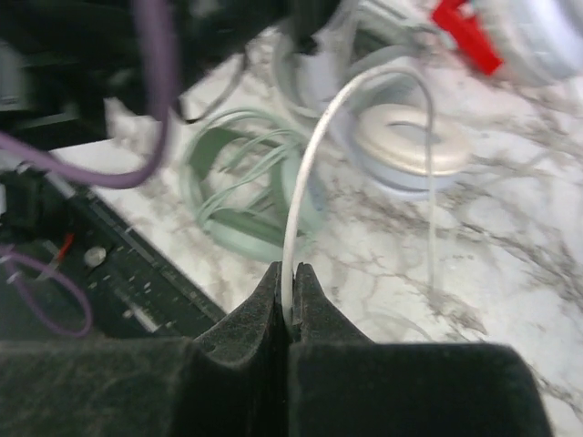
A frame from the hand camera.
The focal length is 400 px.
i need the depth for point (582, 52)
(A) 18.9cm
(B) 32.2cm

A

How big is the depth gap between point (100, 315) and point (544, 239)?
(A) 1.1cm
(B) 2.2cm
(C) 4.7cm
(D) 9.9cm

D

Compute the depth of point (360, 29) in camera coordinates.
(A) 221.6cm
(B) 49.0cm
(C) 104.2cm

B

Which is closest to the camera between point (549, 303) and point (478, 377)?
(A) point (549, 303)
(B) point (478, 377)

B

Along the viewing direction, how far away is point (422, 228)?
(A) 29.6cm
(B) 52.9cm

B

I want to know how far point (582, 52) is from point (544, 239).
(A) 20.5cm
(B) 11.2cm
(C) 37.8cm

C

